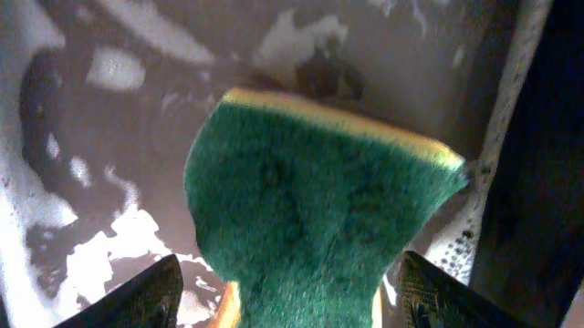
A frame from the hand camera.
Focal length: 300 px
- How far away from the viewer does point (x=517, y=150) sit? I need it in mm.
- 88 mm from the camera.
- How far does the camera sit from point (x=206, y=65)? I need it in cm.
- 9.5 cm, roughly.
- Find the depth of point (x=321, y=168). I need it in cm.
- Around 8.2 cm.
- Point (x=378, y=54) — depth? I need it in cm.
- Roughly 9.2 cm.
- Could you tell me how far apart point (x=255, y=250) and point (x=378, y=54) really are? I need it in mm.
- Just about 71 mm.
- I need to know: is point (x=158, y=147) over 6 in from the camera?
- No
